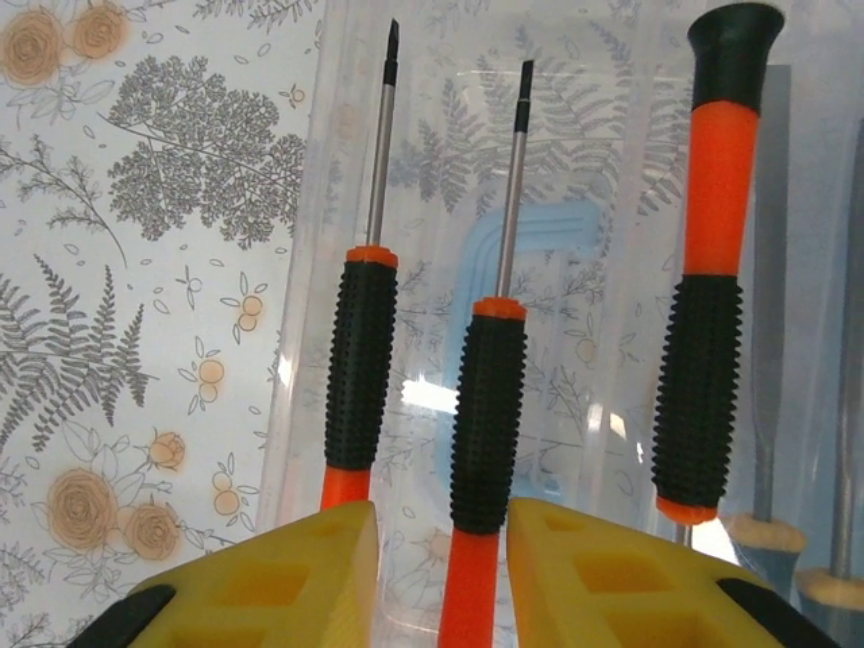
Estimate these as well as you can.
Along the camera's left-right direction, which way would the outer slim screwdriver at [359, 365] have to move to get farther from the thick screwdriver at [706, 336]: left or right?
Left
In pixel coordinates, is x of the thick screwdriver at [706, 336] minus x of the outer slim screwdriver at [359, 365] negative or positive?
Positive
